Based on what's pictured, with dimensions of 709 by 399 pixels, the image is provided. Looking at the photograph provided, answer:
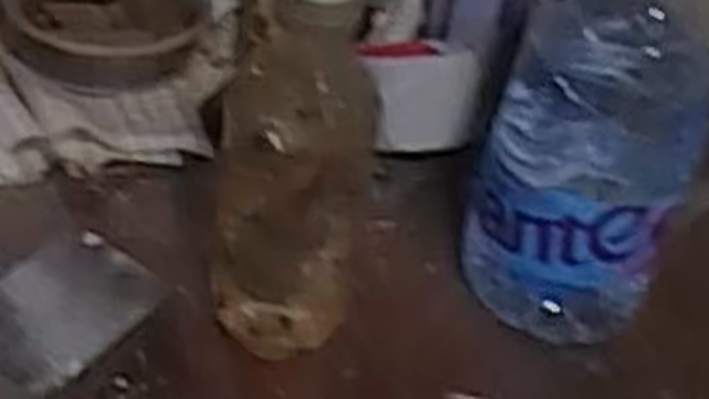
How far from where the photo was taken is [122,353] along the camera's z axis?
0.744 m

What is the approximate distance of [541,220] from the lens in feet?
2.492

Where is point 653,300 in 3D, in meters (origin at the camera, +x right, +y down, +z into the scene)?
(0.174, 0.059, 0.834)

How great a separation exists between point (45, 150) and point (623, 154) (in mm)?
378

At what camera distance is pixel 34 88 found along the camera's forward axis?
987 mm

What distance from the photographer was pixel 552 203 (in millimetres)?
755

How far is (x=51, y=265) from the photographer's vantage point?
30.78 inches

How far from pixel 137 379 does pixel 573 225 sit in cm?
24.3

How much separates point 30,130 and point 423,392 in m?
0.323

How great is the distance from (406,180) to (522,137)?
0.385 feet

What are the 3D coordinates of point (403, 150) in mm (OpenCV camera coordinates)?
(32, -32, 928)

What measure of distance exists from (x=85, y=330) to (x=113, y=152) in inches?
8.16

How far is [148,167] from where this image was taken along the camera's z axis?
2.959 ft

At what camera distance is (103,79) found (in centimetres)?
97.6

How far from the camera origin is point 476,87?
3.018 feet

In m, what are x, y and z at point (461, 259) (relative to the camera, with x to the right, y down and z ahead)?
(0.062, 0.035, 0.828)

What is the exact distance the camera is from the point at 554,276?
2.524 feet

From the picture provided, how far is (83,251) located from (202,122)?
0.217 m
